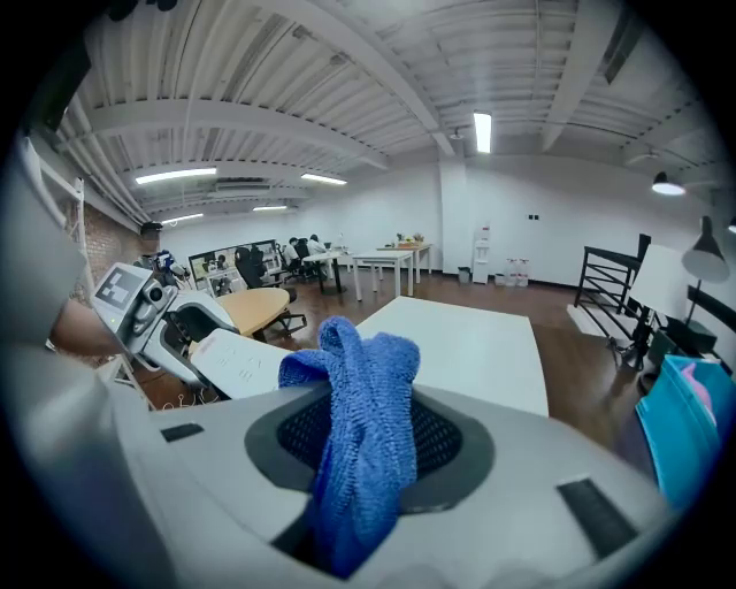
<question>How far is the point at <391, 194> beyond the point at <423, 167> as seen from the camera? Use centimeters. Don't use digits.</question>
<answer>sixty centimetres</answer>
<question>What's the distance to the point at <426, 356> from the camera position? Use centimeters. Don't use digits.</question>
<answer>forty-six centimetres</answer>
<question>What's the camera depth reading for the point at <496, 182>? Use centimeters. Don't use digits.</question>
<answer>two hundred sixty-one centimetres</answer>
<question>Report the depth value at the point at <511, 330>. Use centimeters. Don't use digits.</question>
<answer>fifty centimetres</answer>
